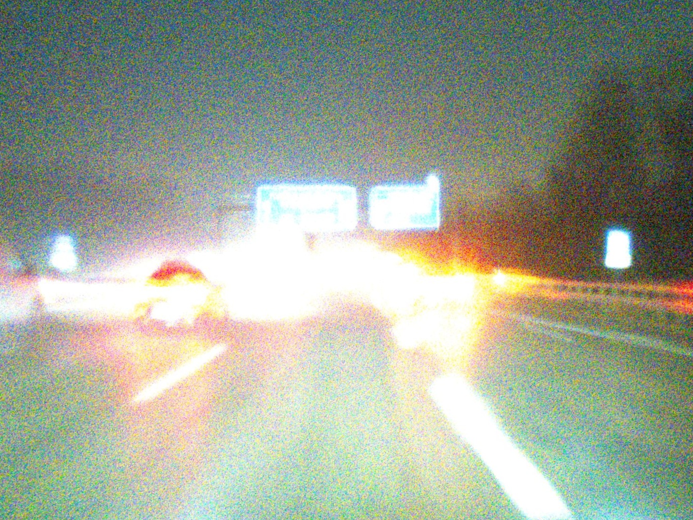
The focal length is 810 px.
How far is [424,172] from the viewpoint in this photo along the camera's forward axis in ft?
253

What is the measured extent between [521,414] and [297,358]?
236 inches

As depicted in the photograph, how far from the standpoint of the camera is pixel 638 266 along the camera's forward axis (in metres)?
30.9

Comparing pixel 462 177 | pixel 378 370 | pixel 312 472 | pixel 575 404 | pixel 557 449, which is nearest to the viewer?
pixel 312 472

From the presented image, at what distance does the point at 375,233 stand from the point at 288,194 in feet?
29.4

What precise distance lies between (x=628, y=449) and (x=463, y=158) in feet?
233

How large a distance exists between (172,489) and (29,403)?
4.15m

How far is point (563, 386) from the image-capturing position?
1080 cm

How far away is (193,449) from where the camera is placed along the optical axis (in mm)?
7102

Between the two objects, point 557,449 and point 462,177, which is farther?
point 462,177

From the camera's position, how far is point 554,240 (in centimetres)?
3166

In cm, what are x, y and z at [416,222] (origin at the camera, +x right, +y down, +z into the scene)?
(671, -337, 7735)

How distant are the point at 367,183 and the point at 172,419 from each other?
69655 millimetres

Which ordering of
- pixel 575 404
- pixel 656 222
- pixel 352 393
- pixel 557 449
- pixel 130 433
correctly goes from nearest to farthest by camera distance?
pixel 557 449 → pixel 130 433 → pixel 575 404 → pixel 352 393 → pixel 656 222

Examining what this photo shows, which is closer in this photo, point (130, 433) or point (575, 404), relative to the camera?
point (130, 433)

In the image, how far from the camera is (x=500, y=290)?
1891 inches

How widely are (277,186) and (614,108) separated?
4972 centimetres

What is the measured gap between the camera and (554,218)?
3170 centimetres

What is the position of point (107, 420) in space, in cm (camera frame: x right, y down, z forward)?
(-245, 157, 848)

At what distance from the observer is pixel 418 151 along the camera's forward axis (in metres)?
76.9

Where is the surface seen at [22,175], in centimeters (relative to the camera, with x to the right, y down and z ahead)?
(-1327, -330, 3413)

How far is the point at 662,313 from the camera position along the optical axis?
25.9 m

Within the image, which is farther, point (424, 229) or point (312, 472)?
point (424, 229)
